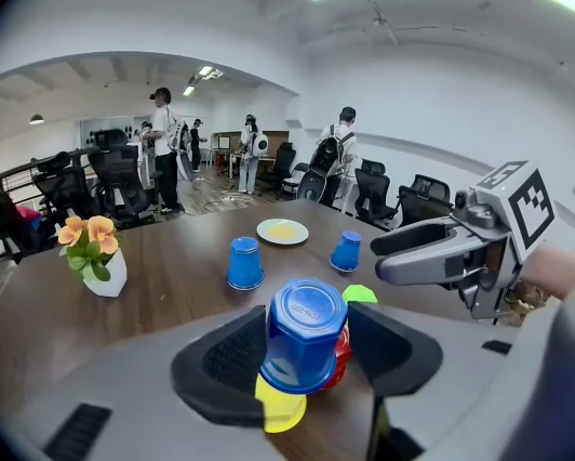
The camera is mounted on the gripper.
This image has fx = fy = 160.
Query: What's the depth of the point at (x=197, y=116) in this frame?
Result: 420 cm
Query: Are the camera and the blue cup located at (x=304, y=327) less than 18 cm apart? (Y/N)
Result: Y
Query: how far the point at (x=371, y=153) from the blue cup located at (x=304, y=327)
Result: 267 cm
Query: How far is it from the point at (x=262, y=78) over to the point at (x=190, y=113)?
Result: 356 cm
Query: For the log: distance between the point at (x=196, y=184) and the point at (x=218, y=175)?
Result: 110 cm
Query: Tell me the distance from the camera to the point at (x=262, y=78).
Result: 197 cm
